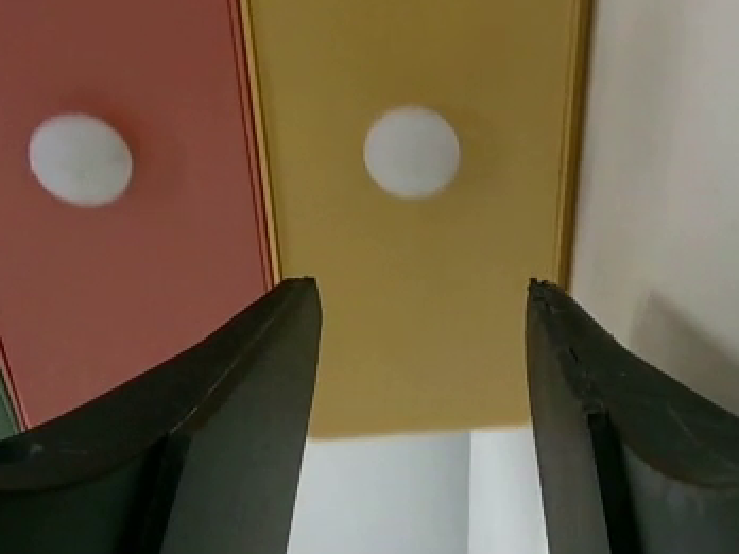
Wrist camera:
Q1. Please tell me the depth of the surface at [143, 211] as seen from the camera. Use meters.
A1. 0.198 m

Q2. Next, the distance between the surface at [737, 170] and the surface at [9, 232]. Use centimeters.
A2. 16.6 cm

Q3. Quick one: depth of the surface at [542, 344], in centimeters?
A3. 12.7 cm

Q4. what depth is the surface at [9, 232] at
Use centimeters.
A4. 20.3 cm

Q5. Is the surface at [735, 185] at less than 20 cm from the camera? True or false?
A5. true

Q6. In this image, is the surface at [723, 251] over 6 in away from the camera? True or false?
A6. false

